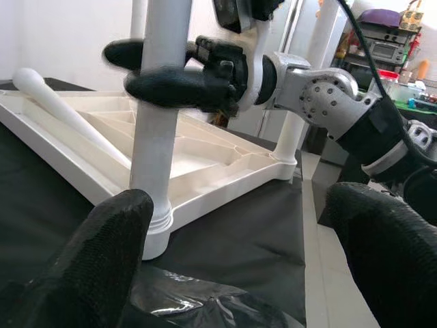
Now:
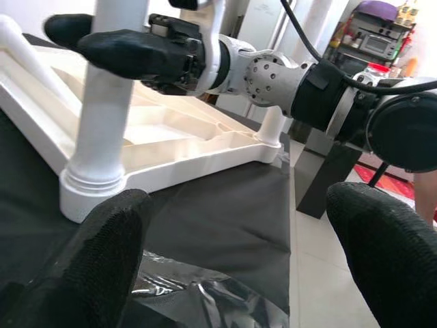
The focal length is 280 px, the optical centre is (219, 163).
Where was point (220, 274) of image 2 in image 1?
[237, 289]
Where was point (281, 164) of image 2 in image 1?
[292, 180]
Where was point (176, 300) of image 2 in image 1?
[197, 315]
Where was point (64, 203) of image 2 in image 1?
hidden
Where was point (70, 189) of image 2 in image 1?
hidden
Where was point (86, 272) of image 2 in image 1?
on the gripper
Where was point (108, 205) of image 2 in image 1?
on the gripper
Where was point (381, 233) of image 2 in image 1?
on the gripper
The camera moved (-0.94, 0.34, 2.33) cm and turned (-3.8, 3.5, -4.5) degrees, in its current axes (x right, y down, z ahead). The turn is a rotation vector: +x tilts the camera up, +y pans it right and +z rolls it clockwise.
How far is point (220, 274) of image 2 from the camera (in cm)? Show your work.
In image 1: (237, 289)
Lens distortion: small
Without the rotation = (237, 289) rotated by (3.8, -3.5, 4.5) degrees = (211, 268)
Parallax in x = 211 - 220 = -9 px, too small to triangulate
Depth by eye ≈ 25.5 cm
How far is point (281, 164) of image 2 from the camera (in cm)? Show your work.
In image 1: (292, 180)
Lens distortion: small
Without the rotation = (292, 180) rotated by (3.8, -3.5, 4.5) degrees = (273, 166)
Parallax in x = 273 - 281 = -8 px, too small to triangulate
Depth by eye ≈ 55.2 cm
